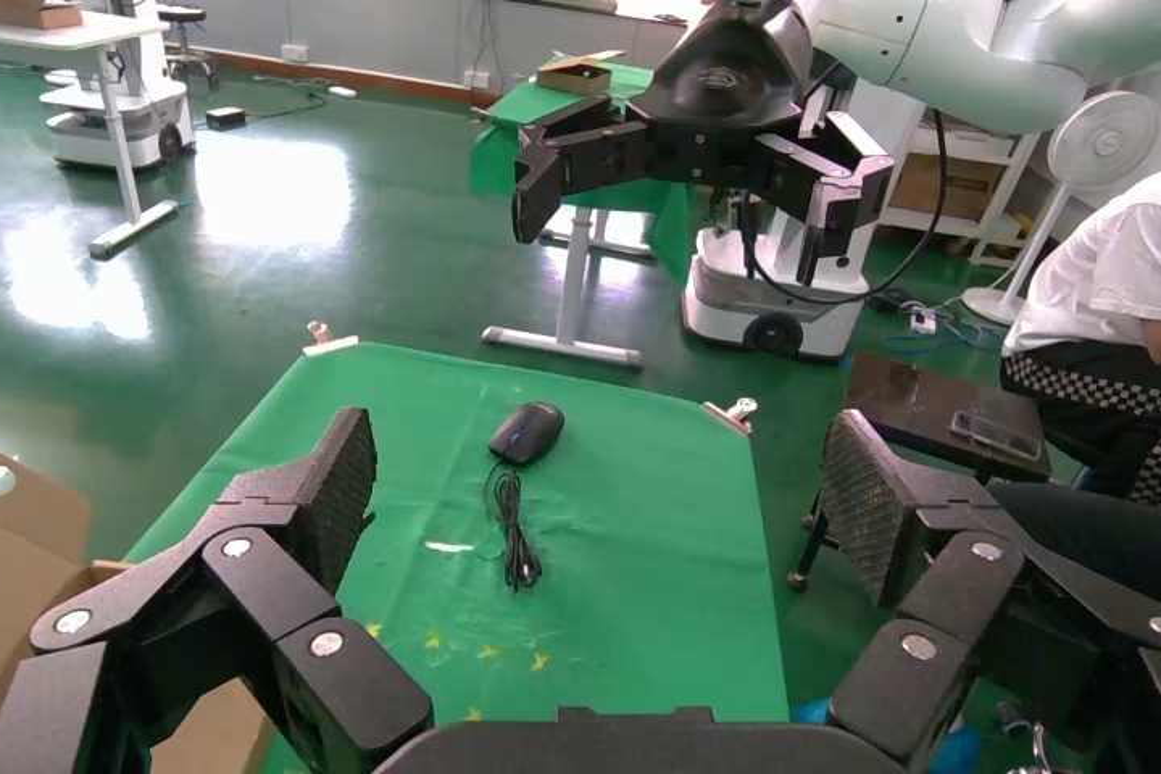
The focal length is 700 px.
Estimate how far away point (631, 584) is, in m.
0.639
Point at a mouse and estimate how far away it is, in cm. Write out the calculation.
Position in the image: (532, 426)
Endpoints: (509, 415), (546, 452)
Apparent span = sqrt((546 - 509)^2 + (452 - 415)^2) = 52 px
Physical span: about 5.7 cm
Distance from the camera = focal length * physical span / apparent span = 700 * 5.7 / 52 = 76.7 cm
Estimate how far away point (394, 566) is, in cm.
62.7
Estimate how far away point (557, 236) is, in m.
2.774
